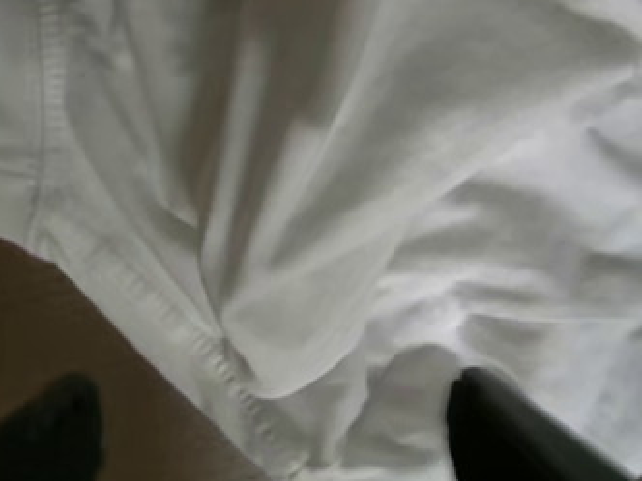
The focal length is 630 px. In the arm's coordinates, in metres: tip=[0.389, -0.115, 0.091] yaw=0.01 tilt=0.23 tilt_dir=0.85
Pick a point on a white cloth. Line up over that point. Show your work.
White cloth: at (432, 107)
Going straight down, the gripper lands at: (229, 221)
Error right in the image ~ 0.055 m
Error up in the image ~ 0.029 m
Image right, in the arm's axes = (cos(yaw), sin(yaw)) = (cos(0.01), sin(0.01)) = (1.000, 0.010)
Image up, in the arm's axes = (-sin(yaw), cos(yaw)) = (-0.010, 1.000)
Move = error right * image right + error up * image up = 0.055 * (1.000, 0.010) + 0.029 * (-0.010, 1.000) = (0.055, 0.030) m
Target = tip + move = (0.389, -0.115) + (0.055, 0.030) = (0.444, -0.085) m
Distance to move = sqrt(0.055**2 + 0.030**2) = 0.063 m
Lined up before moving (within 0.02 m)? 0.063 >= 0.02, so no
